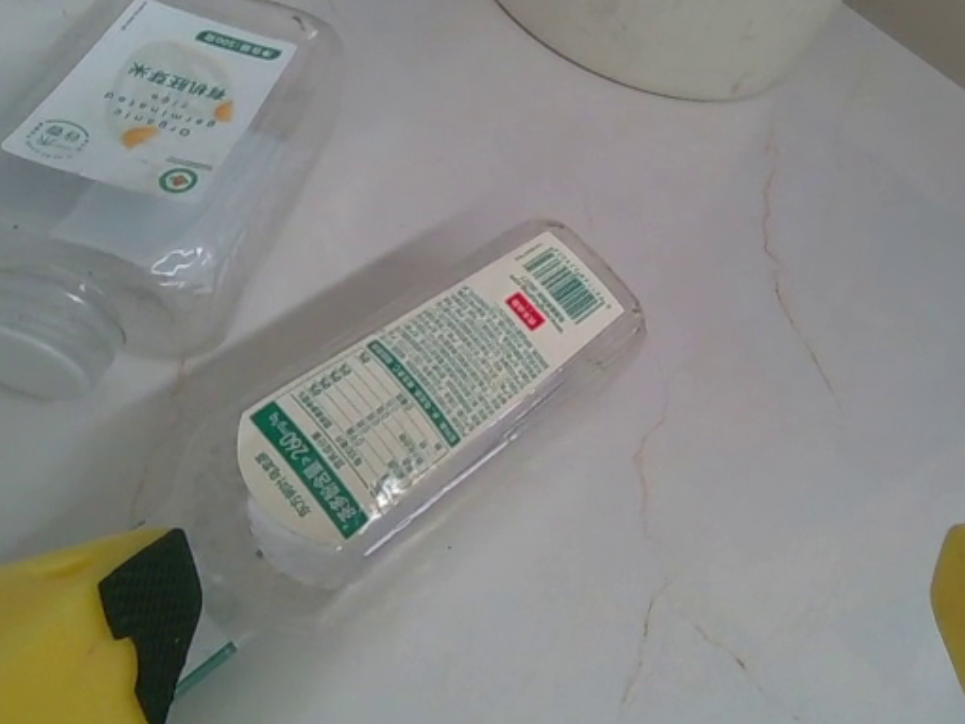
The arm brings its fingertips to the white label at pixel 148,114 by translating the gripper 134 mm left, 19 mm up and 171 mm forward.
